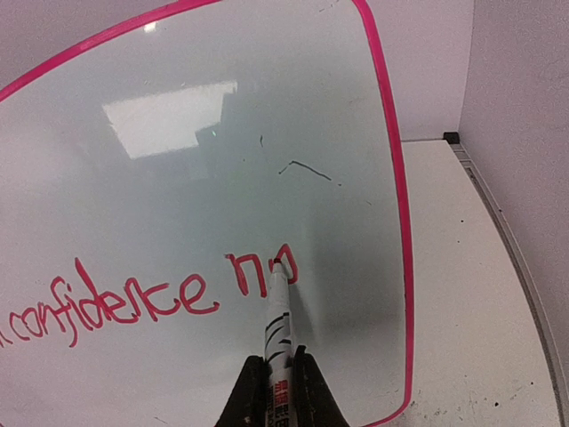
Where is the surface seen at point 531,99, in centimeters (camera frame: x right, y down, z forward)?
(30.7, -14.1, 26.6)

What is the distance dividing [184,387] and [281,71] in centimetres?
20.5

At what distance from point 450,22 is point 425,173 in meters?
0.25

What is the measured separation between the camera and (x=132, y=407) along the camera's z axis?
0.19 meters

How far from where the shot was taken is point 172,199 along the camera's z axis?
0.15m

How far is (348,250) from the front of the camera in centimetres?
16.4

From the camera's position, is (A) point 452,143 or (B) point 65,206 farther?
(A) point 452,143

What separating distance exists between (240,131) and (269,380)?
108mm

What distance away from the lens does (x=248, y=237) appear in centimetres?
15.7

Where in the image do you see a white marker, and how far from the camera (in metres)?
(279, 307), 0.119 metres

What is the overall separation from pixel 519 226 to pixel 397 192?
312 millimetres

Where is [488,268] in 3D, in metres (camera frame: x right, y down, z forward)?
(0.248, 0.062, 0.300)

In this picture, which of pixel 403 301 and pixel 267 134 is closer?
pixel 267 134

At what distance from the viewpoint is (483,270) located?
299 millimetres

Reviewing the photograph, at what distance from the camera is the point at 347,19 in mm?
128

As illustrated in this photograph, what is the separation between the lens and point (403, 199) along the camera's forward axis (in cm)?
15.9

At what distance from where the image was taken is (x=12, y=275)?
150mm

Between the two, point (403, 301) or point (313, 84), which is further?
point (403, 301)
